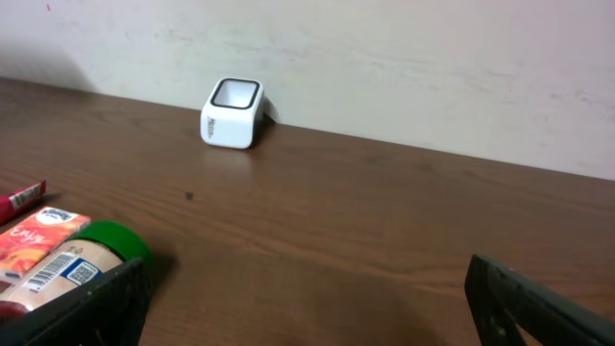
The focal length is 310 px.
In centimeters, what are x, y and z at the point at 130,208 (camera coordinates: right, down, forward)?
(-20.8, 4.3, 37.0)

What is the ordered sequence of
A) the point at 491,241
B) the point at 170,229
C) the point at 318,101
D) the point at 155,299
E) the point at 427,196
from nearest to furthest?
the point at 155,299 < the point at 170,229 < the point at 491,241 < the point at 427,196 < the point at 318,101

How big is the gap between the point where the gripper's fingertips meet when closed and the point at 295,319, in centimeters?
19.1

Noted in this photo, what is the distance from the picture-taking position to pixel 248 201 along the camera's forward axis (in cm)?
40.0

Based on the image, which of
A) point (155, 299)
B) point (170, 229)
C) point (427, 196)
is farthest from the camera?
point (427, 196)

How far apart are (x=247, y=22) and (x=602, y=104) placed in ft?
1.94

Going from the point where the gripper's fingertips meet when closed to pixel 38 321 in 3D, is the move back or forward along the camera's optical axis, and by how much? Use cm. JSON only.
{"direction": "back", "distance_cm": 2.9}

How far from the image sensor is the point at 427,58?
1.665 feet

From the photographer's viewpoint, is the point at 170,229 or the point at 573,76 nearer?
the point at 170,229

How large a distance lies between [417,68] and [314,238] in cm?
34.8

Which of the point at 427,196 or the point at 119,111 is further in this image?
the point at 119,111

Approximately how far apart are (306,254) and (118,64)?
0.59 meters

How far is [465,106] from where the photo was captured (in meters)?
0.53

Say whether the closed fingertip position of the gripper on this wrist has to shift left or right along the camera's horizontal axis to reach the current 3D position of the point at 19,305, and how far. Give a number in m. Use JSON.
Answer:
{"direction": "left", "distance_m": 0.170}

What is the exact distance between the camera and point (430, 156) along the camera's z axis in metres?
0.55

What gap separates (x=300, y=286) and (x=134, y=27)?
59.2 cm

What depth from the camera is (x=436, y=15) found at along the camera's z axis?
0.48 metres

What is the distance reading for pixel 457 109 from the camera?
1.753 feet

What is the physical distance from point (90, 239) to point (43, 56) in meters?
0.67

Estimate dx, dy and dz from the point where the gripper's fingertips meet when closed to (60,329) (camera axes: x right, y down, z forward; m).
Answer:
(-0.052, -0.001, -0.028)

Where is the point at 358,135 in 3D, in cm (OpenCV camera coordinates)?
(10.4, -7.0, 59.9)

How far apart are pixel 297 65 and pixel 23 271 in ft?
1.53

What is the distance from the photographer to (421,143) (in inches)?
22.77

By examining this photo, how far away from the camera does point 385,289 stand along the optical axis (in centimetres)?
29.8

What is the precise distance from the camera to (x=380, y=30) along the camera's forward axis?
0.50m

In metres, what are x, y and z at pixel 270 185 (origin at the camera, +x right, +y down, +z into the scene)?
(-0.048, 0.020, 0.435)

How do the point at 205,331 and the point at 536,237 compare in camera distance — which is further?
the point at 536,237
